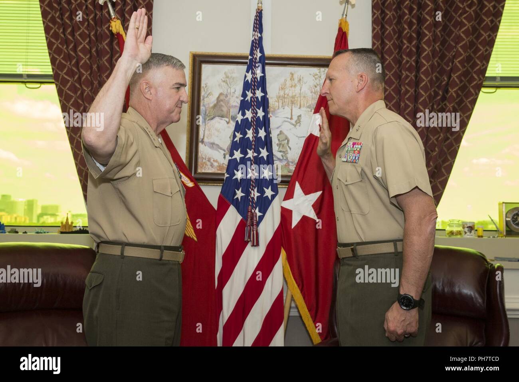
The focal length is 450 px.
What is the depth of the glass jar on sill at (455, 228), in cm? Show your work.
Opposite edges: (445, 229), (463, 229)
Actual size ~ 13.6 cm
Size in pixels = 463 - 445 = 18 px
Depth = focal length * actual size / size in pixels = 450 * 13.6 / 18 = 340.0 cm
